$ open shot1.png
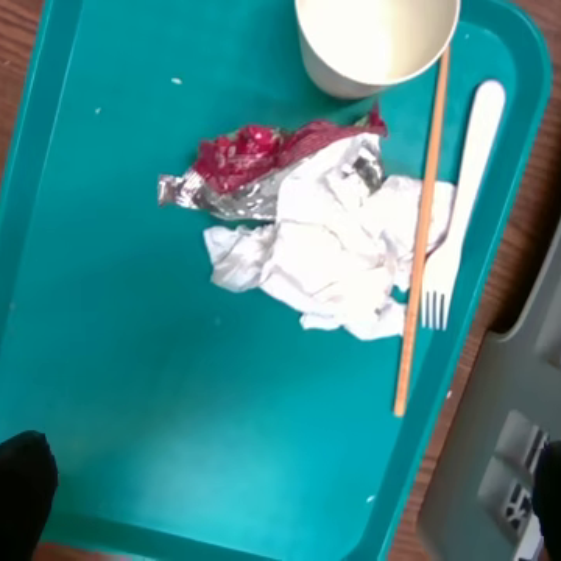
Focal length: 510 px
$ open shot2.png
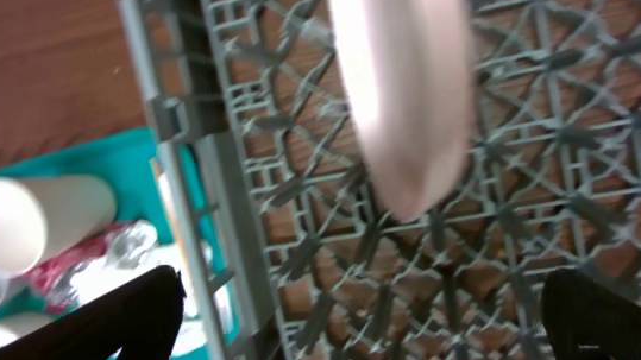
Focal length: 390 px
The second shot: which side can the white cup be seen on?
left

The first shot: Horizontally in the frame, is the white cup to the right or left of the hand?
right

